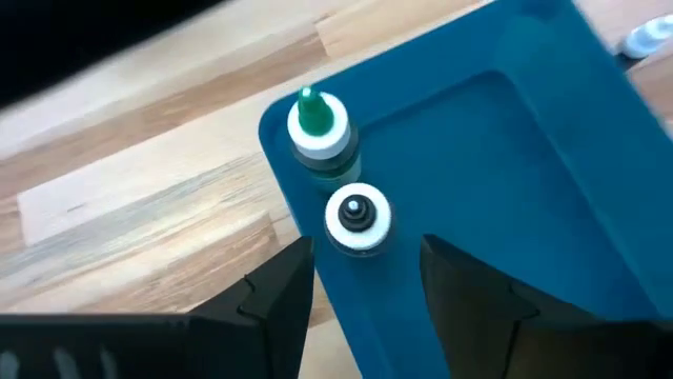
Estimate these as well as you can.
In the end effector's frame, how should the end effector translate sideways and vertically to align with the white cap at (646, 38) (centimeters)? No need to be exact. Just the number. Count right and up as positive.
(+18, +7)

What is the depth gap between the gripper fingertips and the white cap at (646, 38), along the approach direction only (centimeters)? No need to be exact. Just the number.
13

